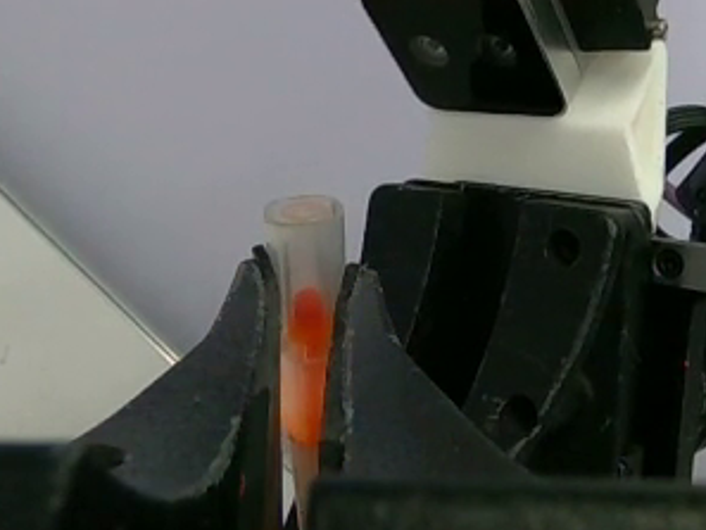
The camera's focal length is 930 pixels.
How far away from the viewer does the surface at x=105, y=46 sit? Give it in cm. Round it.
Around 74 cm
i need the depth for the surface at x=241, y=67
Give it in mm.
Around 713 mm
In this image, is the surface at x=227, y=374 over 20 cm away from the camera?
No
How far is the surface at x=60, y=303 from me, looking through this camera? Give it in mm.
Around 696 mm
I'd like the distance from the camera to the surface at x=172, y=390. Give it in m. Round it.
Around 0.09 m
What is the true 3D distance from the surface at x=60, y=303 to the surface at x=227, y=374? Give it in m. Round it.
Around 0.63 m
